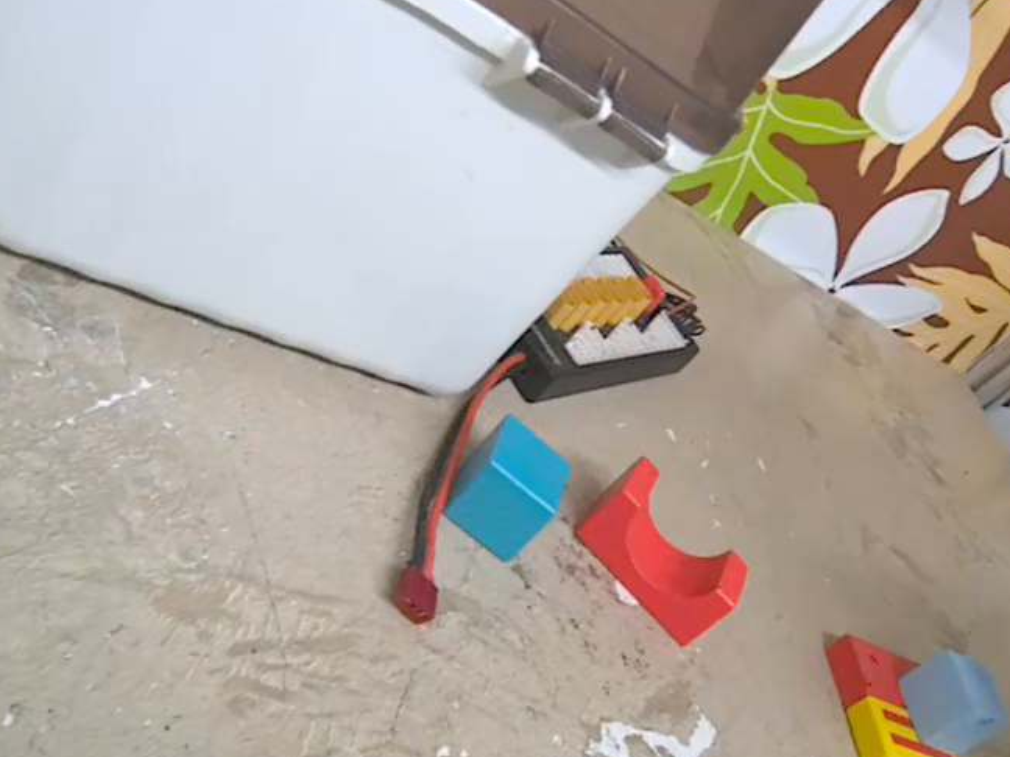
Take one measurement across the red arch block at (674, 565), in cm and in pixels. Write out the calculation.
Actual size ≈ 6.3 cm
Opposite edges: (608, 494), (724, 618)
Size in the image = √((724 − 608)² + (618 − 494)²) = 170 px
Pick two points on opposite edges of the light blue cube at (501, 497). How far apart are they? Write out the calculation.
Actual size ≈ 3.9 cm
Opposite edges: (471, 536), (546, 444)
Size in the image = √((546 − 471)² + (536 − 444)²) = 119 px
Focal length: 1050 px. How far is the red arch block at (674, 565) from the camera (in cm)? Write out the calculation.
Distance = focal length × actual size / size in the image = 1050 × 6.3 / 170 = 38.9 cm
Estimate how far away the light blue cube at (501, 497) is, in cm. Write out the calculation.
Distance = focal length × actual size / size in the image = 1050 × 3.9 / 119 = 34.4 cm
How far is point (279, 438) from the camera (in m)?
0.329
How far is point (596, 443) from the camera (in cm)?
45.5
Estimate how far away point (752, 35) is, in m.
0.300
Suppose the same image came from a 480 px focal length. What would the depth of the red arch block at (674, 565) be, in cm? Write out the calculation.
Distance = focal length × actual size / size in the image = 480 × 6.3 / 170 = 17.8 cm
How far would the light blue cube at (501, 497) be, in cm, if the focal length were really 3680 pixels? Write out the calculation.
Distance = focal length × actual size / size in the image = 3680 × 3.9 / 119 = 120.6 cm
